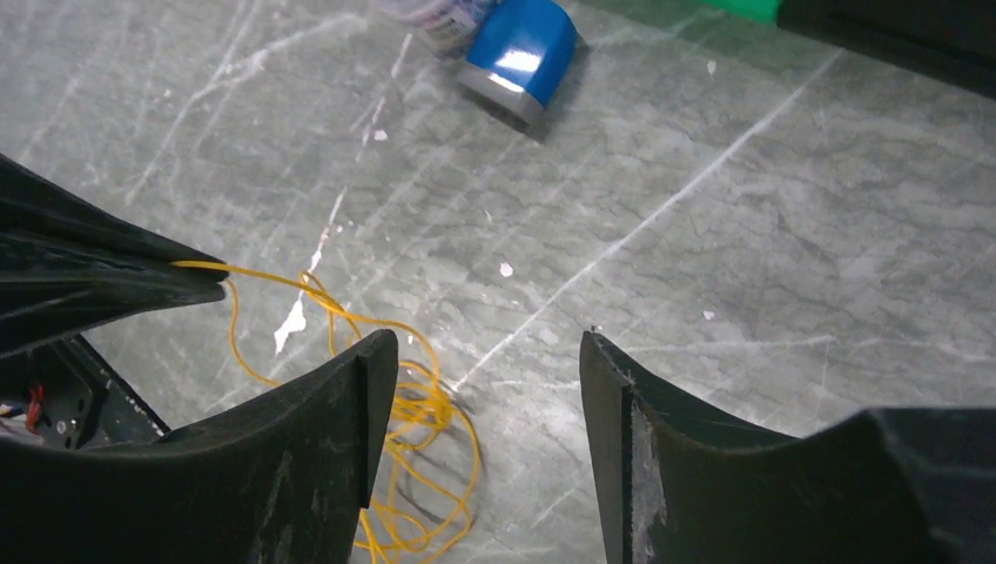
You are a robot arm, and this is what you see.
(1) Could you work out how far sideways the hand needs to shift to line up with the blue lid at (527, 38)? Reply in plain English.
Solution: Seen from the wrist camera, the blue lid at (527, 38) is offset from the fingertips by 1.5 centimeters to the right.
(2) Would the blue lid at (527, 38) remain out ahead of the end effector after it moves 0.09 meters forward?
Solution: yes
